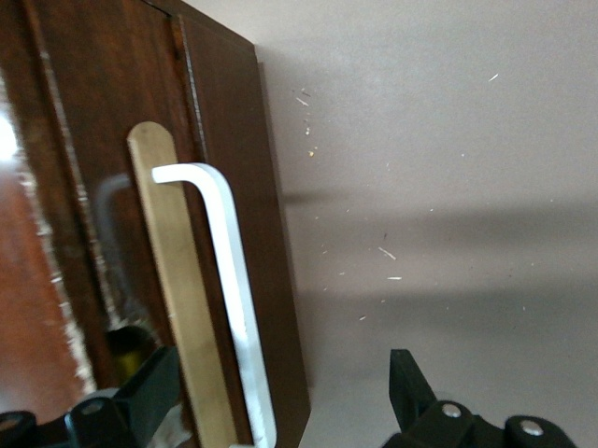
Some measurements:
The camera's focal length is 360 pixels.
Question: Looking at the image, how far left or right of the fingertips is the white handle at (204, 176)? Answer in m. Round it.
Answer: 0.03 m left

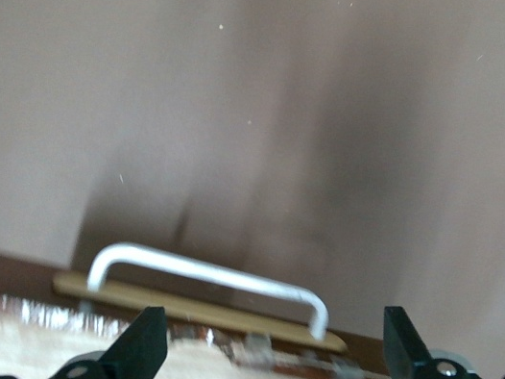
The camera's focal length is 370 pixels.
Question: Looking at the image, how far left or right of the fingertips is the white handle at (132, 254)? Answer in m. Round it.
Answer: 0.13 m left

